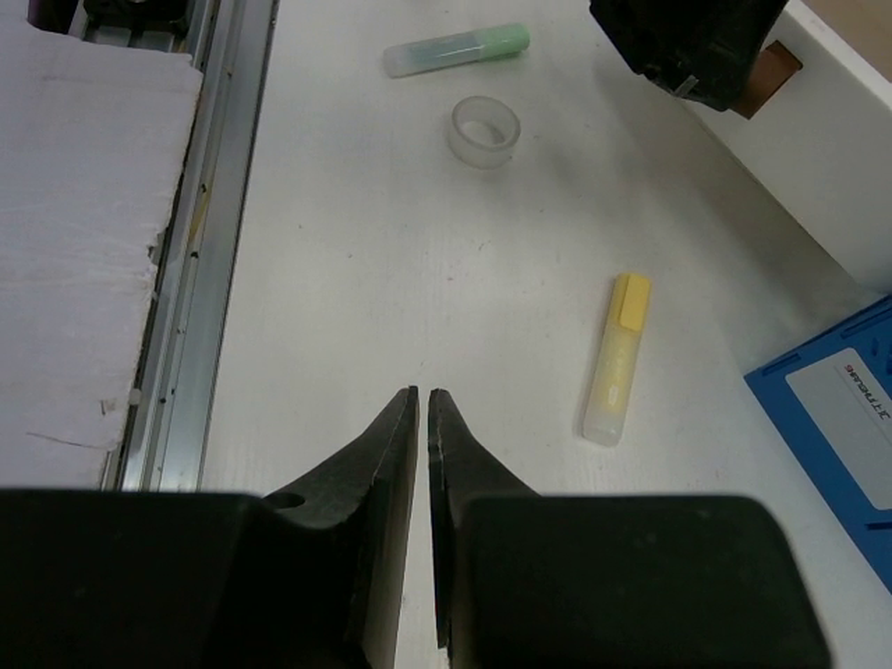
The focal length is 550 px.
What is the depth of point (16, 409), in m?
0.281
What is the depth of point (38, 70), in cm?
36.7
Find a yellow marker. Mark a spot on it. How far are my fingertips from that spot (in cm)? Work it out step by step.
Where the fingertips would meet: at (423, 403), depth ≈ 14.9 cm
Yellow marker: at (613, 360), depth ≈ 33.6 cm
Ahead = object depth - fingertip depth = 33.6 - 14.9 = 18.7 cm
Right of the fingertips ≈ 10.9 cm
Down from the fingertips ≈ -0.6 cm
Straight-line distance = √(ahead² + right² + down²) = √(18.7² + 10.9² + (-0.6)²) = 21.7 cm
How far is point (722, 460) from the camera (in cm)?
33.4
